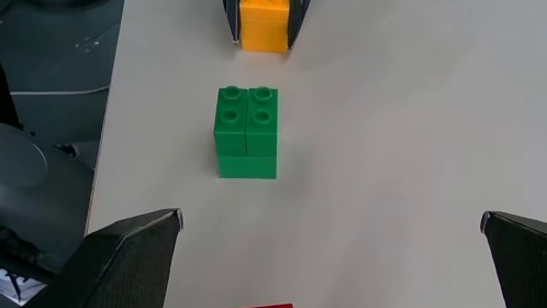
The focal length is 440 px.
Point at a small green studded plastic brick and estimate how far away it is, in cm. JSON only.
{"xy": [261, 120], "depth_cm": 20.8}
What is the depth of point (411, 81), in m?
0.29
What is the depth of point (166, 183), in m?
0.23
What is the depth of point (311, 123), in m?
0.26
